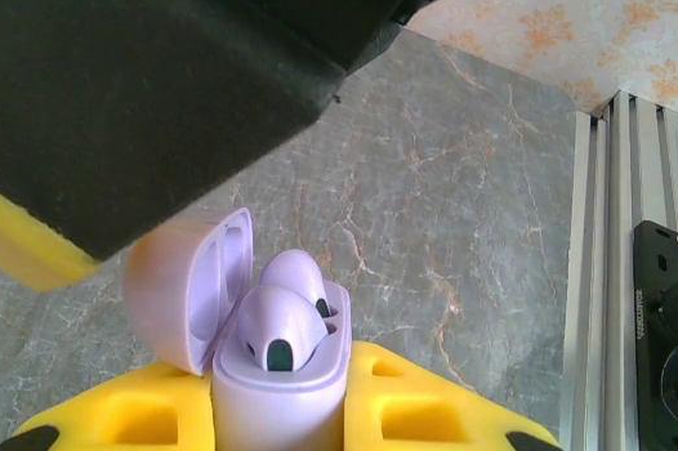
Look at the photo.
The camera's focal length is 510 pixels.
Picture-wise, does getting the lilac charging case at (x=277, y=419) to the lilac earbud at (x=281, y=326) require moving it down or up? up
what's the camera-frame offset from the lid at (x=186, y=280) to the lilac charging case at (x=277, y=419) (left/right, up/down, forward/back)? 12 mm right / 18 mm down / 3 mm back
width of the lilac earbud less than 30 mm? yep
